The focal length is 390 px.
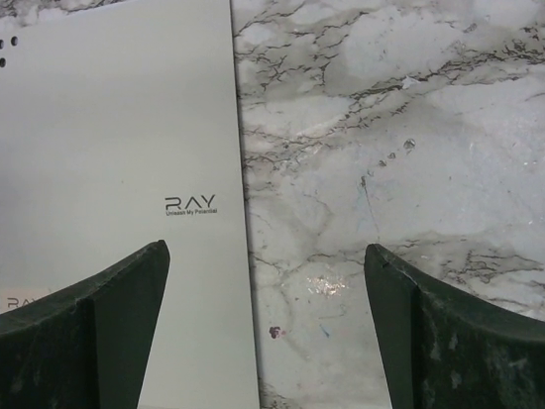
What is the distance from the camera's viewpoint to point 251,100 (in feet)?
0.87

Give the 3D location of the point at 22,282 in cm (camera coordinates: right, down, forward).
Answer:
(-22.9, 7.2, 35.6)

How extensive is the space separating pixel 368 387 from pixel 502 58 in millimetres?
216

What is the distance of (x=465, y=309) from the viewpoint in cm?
8.2

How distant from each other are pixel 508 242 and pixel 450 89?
94 millimetres

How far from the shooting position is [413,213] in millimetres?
235

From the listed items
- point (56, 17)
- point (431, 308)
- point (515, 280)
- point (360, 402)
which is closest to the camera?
point (431, 308)

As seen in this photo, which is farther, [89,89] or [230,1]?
[89,89]

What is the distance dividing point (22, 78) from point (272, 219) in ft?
0.85

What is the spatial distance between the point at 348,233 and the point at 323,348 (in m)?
0.08

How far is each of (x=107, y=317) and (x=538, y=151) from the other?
0.743 ft

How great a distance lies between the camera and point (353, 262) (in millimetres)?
250

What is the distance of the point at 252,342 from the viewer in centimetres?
27.7

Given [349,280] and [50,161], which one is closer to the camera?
[349,280]

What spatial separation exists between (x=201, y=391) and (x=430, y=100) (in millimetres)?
261

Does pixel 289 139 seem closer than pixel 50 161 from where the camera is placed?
Yes

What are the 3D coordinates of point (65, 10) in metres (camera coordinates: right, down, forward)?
(-0.170, -0.160, 0.319)

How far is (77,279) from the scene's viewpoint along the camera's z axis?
0.33 m

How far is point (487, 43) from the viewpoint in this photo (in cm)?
21.4

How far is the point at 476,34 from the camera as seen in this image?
0.709 ft

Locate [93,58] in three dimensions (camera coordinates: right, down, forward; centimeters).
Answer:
(-14.3, -11.6, 31.0)

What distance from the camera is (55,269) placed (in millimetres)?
340

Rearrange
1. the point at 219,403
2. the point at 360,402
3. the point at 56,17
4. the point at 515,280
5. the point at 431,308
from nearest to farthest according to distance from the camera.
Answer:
1. the point at 431,308
2. the point at 515,280
3. the point at 360,402
4. the point at 219,403
5. the point at 56,17
